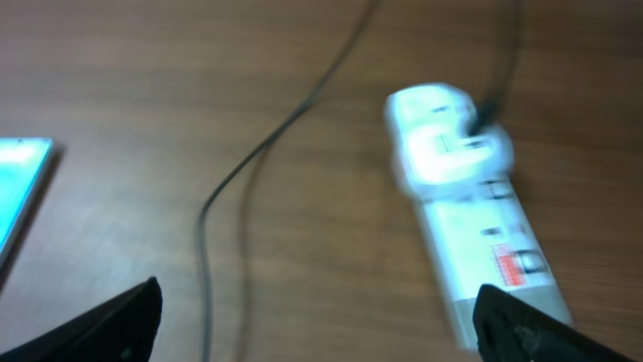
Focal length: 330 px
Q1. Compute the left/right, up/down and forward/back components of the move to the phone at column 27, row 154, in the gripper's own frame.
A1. Left 26.1 centimeters; down 2.8 centimeters; forward 19.8 centimeters.

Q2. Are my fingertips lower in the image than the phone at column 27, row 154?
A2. Yes.

